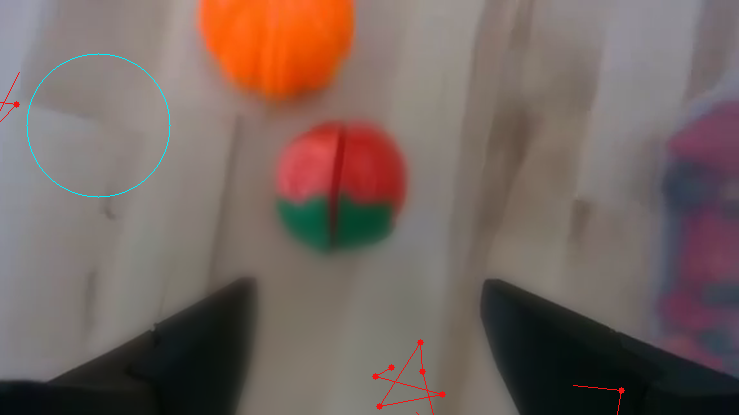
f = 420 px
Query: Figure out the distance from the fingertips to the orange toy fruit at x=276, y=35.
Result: 3.2 in.
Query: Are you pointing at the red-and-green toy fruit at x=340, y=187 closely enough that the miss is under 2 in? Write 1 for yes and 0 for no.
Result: 1
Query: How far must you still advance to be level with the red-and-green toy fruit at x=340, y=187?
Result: 0.9 in.
